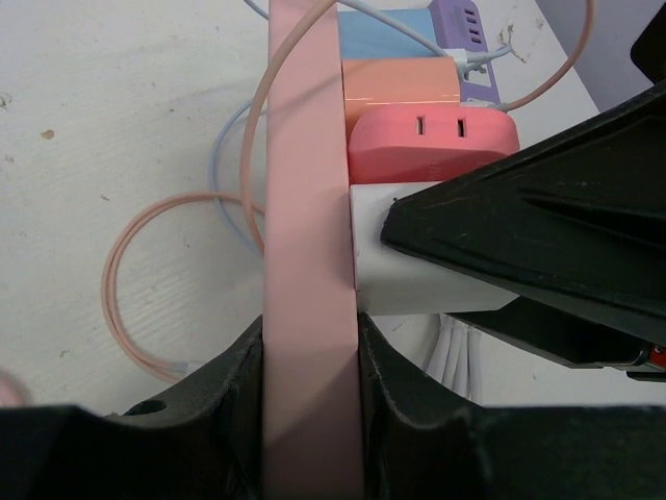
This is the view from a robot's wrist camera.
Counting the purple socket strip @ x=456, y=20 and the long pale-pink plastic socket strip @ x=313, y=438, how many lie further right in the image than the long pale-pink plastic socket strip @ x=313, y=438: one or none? one
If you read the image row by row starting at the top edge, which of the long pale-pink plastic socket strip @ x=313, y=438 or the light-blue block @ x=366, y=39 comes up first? the light-blue block
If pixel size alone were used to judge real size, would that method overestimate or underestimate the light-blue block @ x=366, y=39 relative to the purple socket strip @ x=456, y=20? overestimate
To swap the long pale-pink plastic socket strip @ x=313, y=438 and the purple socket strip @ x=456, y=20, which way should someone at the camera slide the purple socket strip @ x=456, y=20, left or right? left
